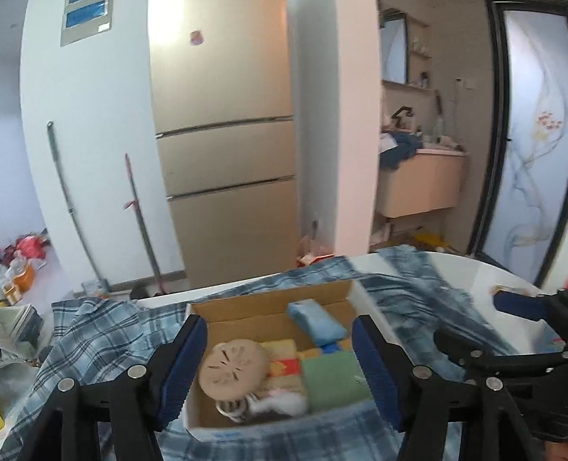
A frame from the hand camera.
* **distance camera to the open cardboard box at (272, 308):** 361 mm
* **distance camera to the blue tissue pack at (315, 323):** 308 mm
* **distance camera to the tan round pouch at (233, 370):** 243 mm
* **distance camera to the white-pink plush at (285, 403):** 195 mm
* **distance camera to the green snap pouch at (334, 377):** 244 mm
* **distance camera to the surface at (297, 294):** 362 mm
